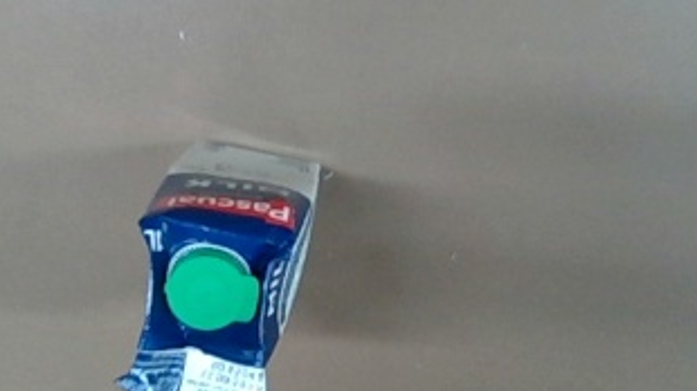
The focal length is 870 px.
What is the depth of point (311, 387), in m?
0.552
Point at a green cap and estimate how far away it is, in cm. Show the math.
Position in the image: (210, 291)
Edges: (167, 299), (251, 274)
Size in the image = sqrt((251 - 167)^2 + (299 - 274)^2) = 88 px
Physical size: about 3.4 cm
Depth = focal length * physical size / size in the image = 870 * 3.4 / 88 = 33.6 cm
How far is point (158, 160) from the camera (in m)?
0.524
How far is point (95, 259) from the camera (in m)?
0.539
